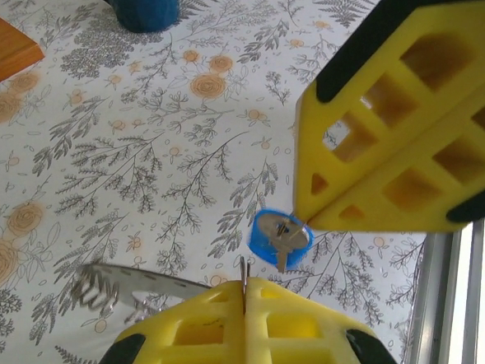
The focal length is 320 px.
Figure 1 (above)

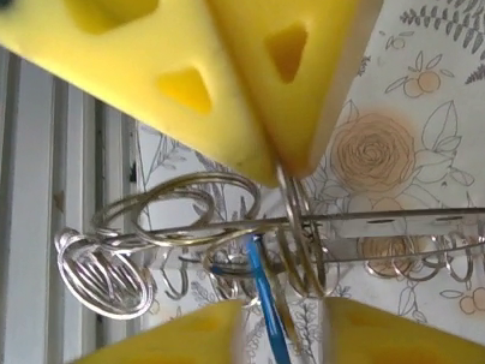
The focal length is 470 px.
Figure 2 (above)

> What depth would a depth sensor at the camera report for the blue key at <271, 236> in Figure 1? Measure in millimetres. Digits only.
108
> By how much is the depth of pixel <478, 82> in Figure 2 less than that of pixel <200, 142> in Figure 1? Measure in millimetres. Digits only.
113
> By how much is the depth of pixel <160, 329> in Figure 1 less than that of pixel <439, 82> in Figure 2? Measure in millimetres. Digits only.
143
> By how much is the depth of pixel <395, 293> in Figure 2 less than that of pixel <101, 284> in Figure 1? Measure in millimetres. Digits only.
48
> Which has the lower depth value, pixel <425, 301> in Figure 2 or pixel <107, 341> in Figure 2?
pixel <425, 301> in Figure 2
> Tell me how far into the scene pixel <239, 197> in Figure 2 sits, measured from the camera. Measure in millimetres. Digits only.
219
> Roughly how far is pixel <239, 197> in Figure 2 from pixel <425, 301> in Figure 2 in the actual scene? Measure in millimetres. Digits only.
91
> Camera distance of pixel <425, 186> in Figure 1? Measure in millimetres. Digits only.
78
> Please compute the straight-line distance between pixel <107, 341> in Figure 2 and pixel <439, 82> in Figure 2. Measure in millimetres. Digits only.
192
